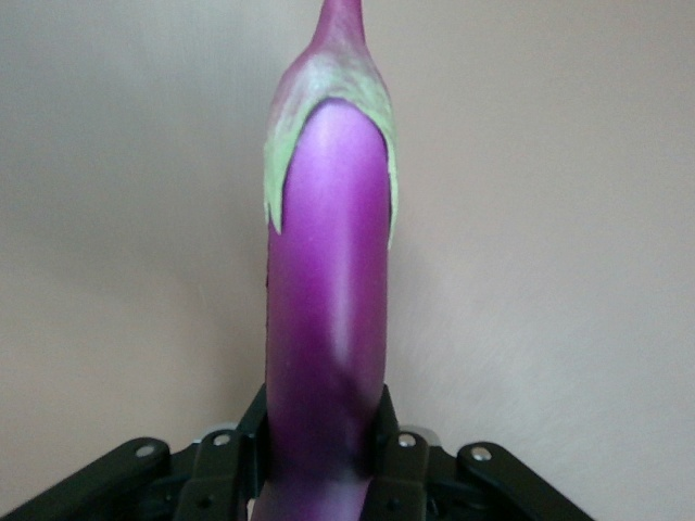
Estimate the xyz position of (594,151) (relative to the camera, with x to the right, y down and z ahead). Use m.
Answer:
(0.126, -0.059, 0.216)

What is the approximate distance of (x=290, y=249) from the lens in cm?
11.9

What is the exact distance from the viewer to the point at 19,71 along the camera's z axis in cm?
20.3

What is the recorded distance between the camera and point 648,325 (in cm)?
22.3

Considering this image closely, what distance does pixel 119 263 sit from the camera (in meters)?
0.212

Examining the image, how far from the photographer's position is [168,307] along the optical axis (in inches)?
8.45

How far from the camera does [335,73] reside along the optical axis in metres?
0.110

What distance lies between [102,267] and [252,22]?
0.143 m

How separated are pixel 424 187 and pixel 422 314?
2.57 inches

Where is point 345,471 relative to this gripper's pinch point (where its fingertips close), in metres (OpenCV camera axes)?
(0.009, 0.002, -0.035)

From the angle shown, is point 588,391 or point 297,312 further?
point 588,391

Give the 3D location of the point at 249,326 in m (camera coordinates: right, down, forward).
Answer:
(-0.052, 0.031, 0.217)

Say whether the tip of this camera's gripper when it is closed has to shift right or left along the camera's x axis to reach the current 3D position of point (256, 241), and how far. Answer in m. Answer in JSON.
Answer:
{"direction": "left", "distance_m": 0.037}

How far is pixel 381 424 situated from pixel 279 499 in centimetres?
4.1

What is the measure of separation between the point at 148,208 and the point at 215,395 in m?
0.102

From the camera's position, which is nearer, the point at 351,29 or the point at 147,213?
the point at 351,29

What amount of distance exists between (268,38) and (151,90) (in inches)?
2.49

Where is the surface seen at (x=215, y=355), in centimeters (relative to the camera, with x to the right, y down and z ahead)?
(-7.0, 4.7, 21.7)

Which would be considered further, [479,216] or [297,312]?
[479,216]

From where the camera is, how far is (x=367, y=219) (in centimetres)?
12.0

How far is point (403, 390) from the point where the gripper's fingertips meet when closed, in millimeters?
69

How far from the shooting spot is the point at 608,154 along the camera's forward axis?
0.709 feet

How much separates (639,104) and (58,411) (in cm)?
34.0

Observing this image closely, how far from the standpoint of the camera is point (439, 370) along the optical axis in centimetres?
22.2

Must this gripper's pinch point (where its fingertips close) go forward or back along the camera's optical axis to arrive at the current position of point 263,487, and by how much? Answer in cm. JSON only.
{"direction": "back", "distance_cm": 2.8}
